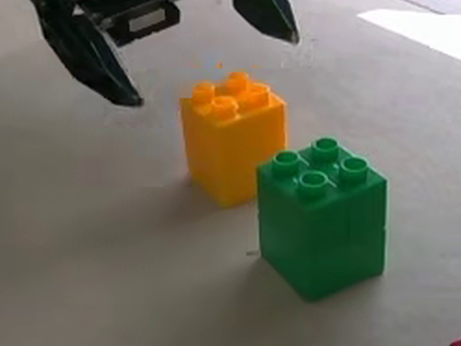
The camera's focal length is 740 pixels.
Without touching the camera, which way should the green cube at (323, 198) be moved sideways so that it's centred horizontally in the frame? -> left
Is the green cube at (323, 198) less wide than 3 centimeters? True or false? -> false
